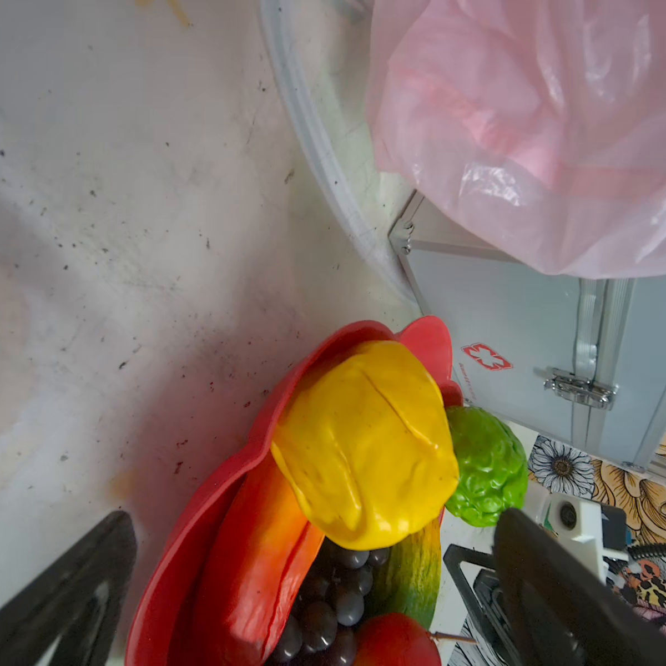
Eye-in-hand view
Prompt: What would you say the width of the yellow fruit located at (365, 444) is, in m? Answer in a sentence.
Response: I'd put it at 0.066 m.

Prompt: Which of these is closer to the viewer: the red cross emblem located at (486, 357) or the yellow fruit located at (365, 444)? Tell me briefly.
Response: the yellow fruit

